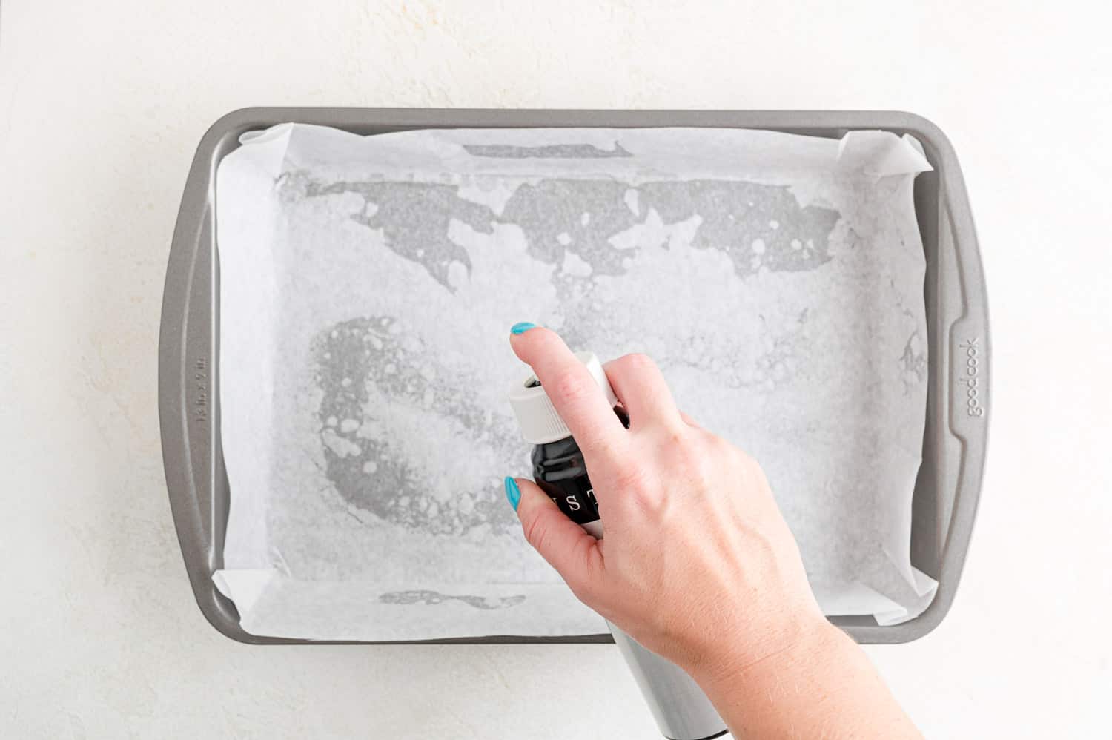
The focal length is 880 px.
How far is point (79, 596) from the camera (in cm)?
45.7
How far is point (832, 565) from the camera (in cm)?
45.8
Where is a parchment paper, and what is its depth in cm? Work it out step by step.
Location: (597, 269)
Edges: (224, 397), (920, 302)
Size in pixels = sqrt((920 - 224)^2 + (397 - 302)^2) = 702 px
Real size ≈ 36.4 cm
Distance from the camera = focal length * real size / size in pixels = 880 * 36.4 / 702 = 45.6 cm
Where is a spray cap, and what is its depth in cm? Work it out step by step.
Location: (543, 408)
Edges: (518, 424), (603, 369)
Size in pixels = sqrt((603 - 518)^2 + (424 - 369)^2) = 101 px
Real size ≈ 3.6 cm
Distance from the camera = focal length * real size / size in pixels = 880 * 3.6 / 101 = 31.4 cm
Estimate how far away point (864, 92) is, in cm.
46.3
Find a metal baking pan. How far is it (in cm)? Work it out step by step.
Location: (945, 342)
Edges: (164, 335), (985, 348)
Size in pixels = sqrt((985 - 164)^2 + (348 - 335)^2) = 821 px
Real size ≈ 38.8 cm
Distance from the camera = focal length * real size / size in pixels = 880 * 38.8 / 821 = 41.6 cm
